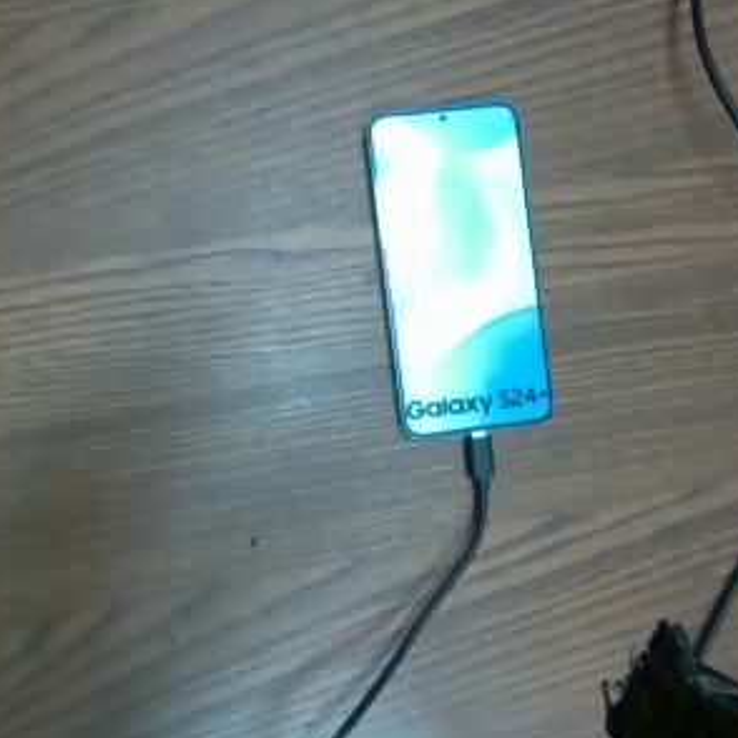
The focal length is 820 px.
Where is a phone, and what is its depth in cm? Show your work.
Position in the image: (458, 267)
Edge pixels: (438, 110), (480, 433)
Size in the image = √((480 - 438)² + (433 - 110)²) = 326 px
Physical size ≈ 15.9 cm
Depth = focal length · physical size / size in the image = 820 · 15.9 / 326 = 40.0 cm
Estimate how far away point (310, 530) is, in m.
0.40
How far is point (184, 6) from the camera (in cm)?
39.5
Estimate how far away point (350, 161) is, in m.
0.40
